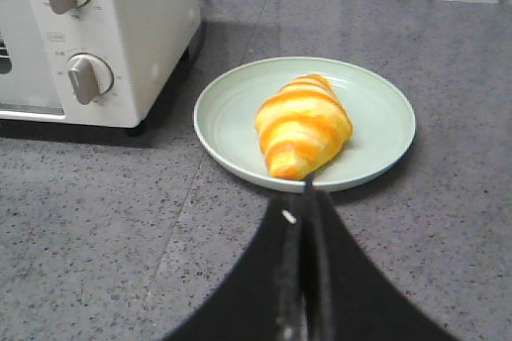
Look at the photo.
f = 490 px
The estimated width of the bread is 7.5 cm.
Along the camera's viewing axis, the plate is 46.5 cm out.
